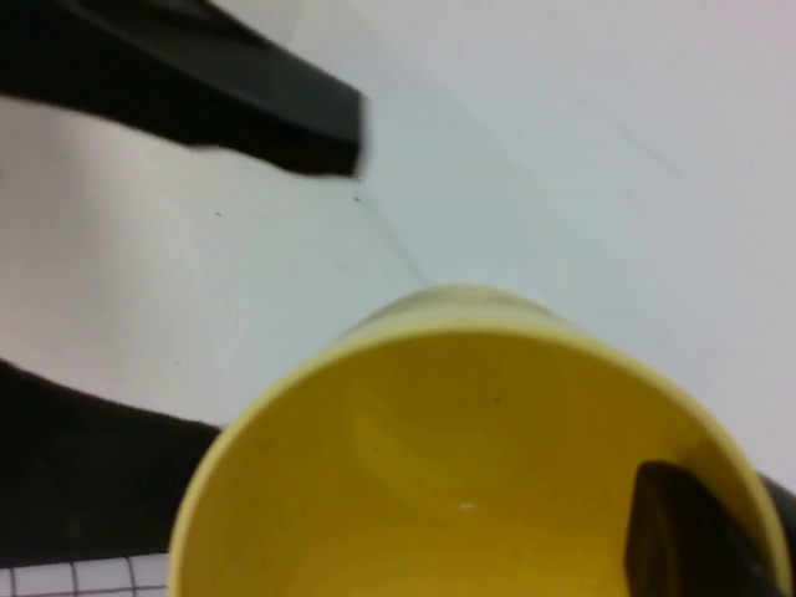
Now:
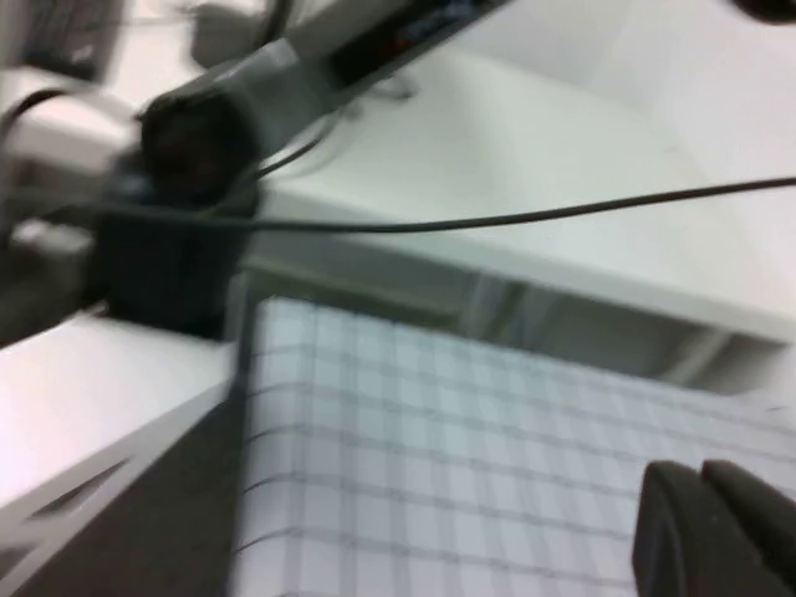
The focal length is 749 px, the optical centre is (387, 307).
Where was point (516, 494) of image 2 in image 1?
out of view
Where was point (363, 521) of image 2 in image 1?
out of view
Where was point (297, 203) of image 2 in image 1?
out of view
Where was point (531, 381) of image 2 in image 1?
out of view
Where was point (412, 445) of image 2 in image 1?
out of view
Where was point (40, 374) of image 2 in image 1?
out of view
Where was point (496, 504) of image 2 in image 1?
out of view
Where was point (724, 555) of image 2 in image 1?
on the gripper
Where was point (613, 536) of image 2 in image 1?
out of view
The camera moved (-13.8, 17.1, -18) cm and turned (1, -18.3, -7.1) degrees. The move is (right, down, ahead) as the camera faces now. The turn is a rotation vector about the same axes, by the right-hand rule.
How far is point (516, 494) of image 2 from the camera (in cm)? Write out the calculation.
Match in image 1: out of view, so can't triangulate
Estimated depth ≈ 62.7 cm
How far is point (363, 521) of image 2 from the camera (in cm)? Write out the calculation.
Match in image 1: out of view, so can't triangulate
Estimated depth ≈ 55.9 cm
